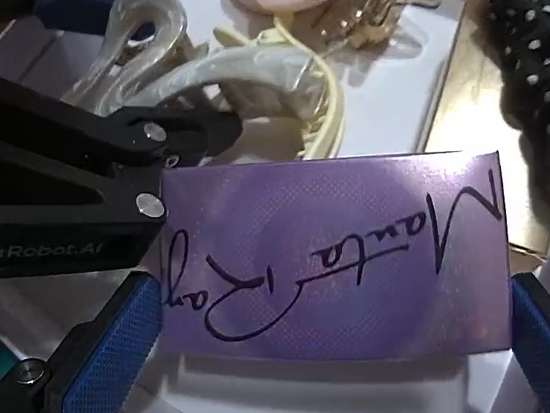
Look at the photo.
Query: What gripper opening do I need for the purple signature box seen at x=359, y=257, in inches? Return JSON.
Result: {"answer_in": 1.9}
Query: What's the camera depth reading for the black handwritten signature seen at x=404, y=227, in inches? Return JSON.
Result: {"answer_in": 4.1}
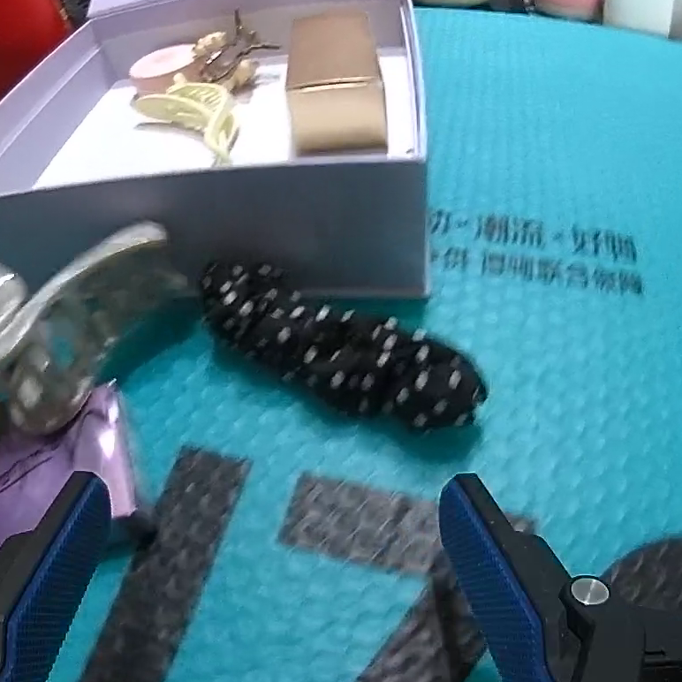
Query: What gripper opening do I need for the black dotted scrunchie seen at x=362, y=364, in inches? Return JSON.
Result: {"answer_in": 1.0}
Query: What's the camera depth reading for the black dotted scrunchie seen at x=362, y=364, in inches? Return JSON.
Result: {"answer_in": 5.9}
